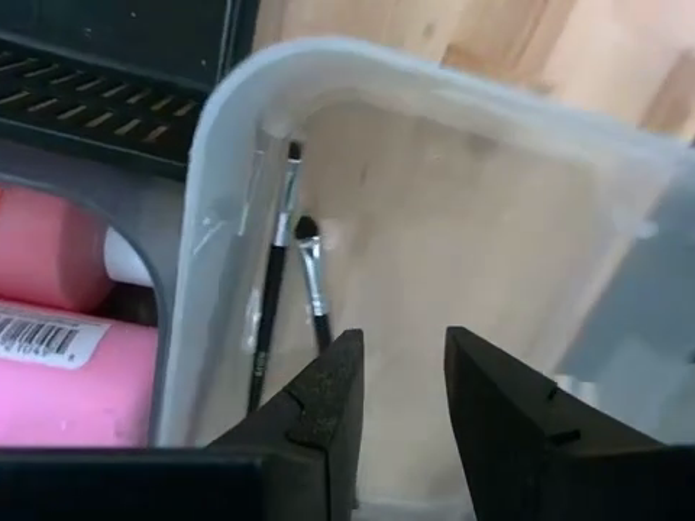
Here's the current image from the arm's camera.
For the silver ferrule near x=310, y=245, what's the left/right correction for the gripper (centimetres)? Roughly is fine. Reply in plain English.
The side-to-side move that centers the gripper on the silver ferrule near x=310, y=245 is 3 centimetres to the left.
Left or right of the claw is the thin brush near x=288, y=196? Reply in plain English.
To bring the tool in line with the thin brush near x=288, y=196, nudge it left.
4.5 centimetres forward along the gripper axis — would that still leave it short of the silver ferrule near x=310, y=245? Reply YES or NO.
YES.
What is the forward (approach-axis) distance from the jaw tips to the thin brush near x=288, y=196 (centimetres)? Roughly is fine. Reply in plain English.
In the pointing direction, the distance still to close between the jaws and the thin brush near x=288, y=196 is 7 centimetres.
